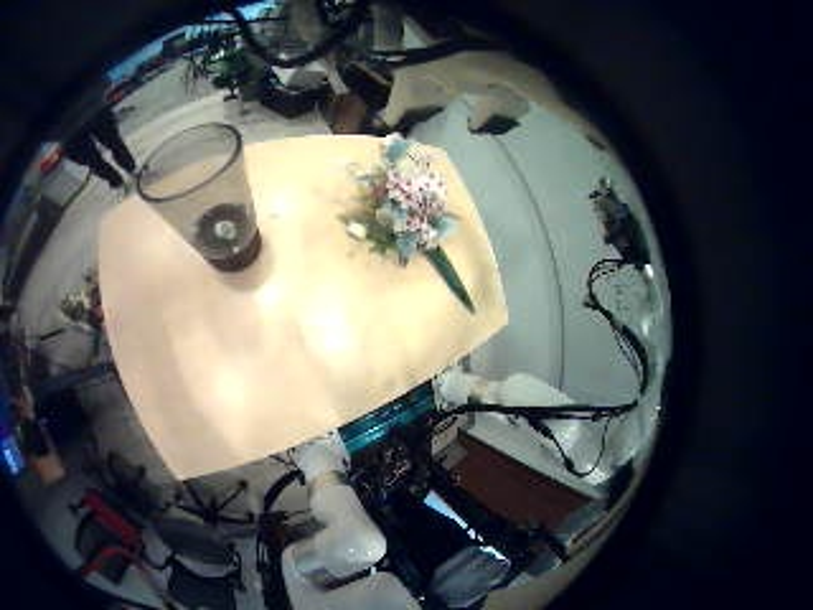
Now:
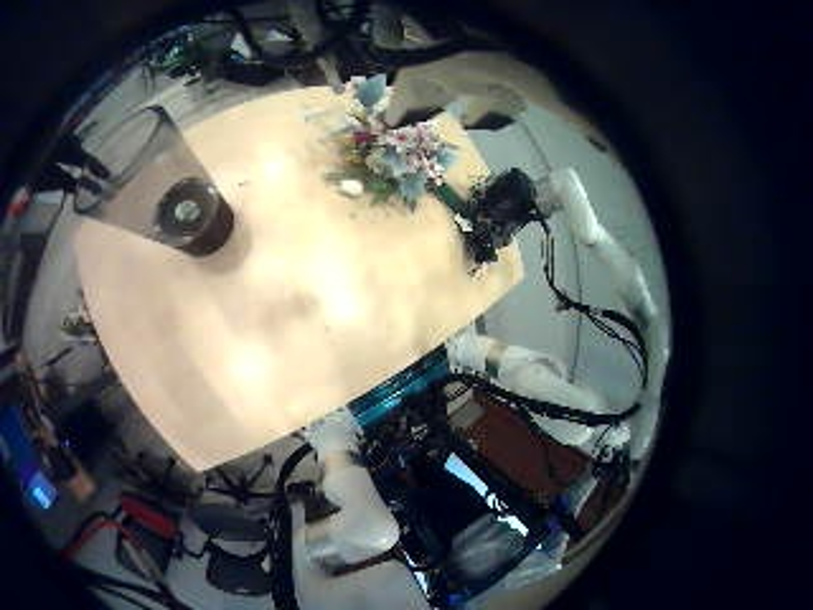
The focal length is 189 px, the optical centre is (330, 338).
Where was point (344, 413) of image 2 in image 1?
[333, 436]
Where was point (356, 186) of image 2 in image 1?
[362, 231]
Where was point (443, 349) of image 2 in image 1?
[429, 385]
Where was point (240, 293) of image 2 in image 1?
[253, 313]
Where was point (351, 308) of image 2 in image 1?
[350, 340]
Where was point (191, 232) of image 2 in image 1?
[226, 249]
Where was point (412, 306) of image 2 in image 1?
[403, 343]
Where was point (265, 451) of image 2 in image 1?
[243, 476]
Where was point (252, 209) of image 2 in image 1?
[277, 239]
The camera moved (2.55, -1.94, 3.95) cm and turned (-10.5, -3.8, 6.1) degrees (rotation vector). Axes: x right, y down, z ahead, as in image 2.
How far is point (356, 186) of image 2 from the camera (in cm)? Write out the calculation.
In image 1: (362, 231)
Lens distortion: too large to triangulate
Estimated depth ≈ 29.8 cm
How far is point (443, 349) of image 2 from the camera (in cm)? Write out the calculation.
In image 1: (429, 385)
Lens distortion: too large to triangulate
Estimated depth ≈ 49.2 cm
